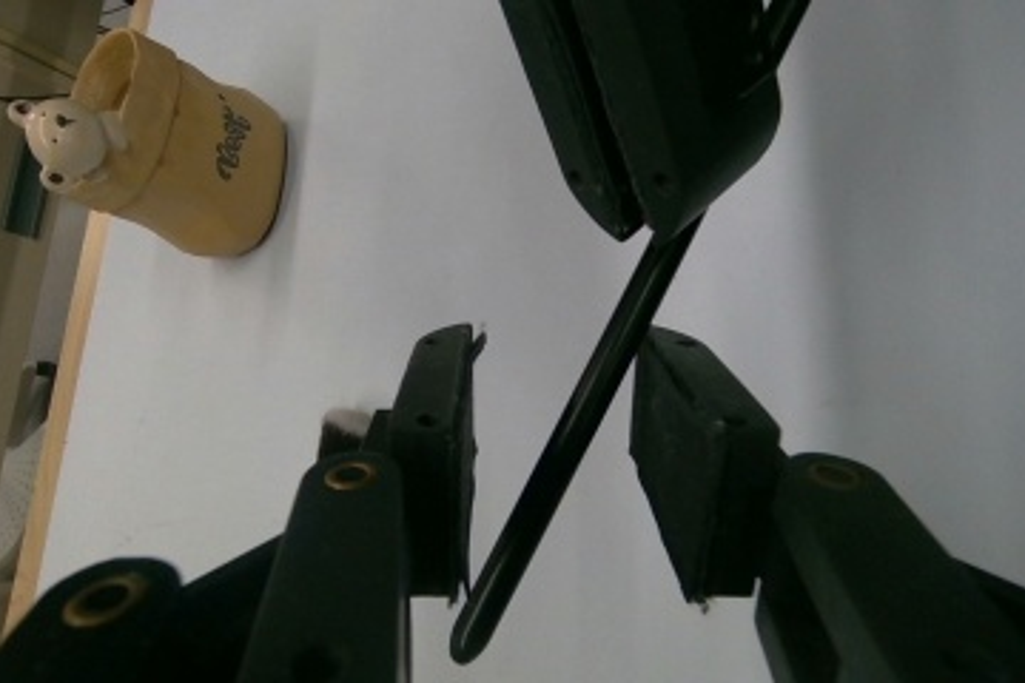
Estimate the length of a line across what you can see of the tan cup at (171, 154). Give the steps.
Actual span ≈ 7.2 cm
Edge pixels: (137, 223), (209, 81)
Apparent span = √((209 - 137)² + (223 - 81)²) = 159 px
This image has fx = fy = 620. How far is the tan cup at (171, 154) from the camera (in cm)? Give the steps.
Distance = focal length × actual span / apparent span = 620 × 7.2 / 159 = 28.1 cm
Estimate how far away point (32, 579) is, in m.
0.421
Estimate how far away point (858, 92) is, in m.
0.160
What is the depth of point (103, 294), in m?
0.402
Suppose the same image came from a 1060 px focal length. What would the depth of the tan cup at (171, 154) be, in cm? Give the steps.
Distance = focal length × actual span / apparent span = 1060 × 7.2 / 159 = 48.0 cm
